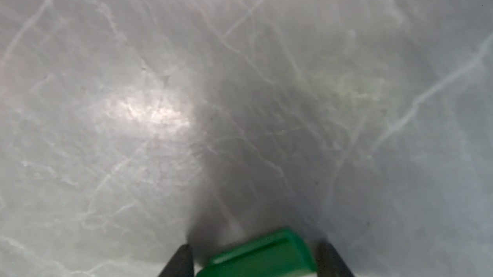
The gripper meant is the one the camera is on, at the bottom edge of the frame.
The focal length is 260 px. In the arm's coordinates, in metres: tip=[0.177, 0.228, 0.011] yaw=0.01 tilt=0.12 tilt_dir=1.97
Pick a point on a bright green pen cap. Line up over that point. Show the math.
Bright green pen cap: pixel (254, 266)
Going straight down, the gripper lands at: (256, 258)
Error right in the picture ≈ -0.001 m
Error up in the picture ≈ 0.001 m
Picture right, in the arm's axes = (cos(yaw), sin(yaw)) = (cos(0.01), sin(0.01)) = (1.000, 0.010)
Picture up, in the arm's axes = (-sin(yaw), cos(yaw)) = (-0.010, 1.000)
Move = error right * picture right + error up * picture up = -0.001 * (1.000, 0.010) + 0.001 * (-0.010, 1.000) = (-0.001, 0.001) m
Target = tip + move = (0.177, 0.228) + (-0.001, 0.001) = (0.176, 0.229) m
Distance to move = sqrt((-0.001)^2 + 0.001^2) = 0.001 m
Already lined up (within 0.02 m)? 0.001 < 0.02, so yes
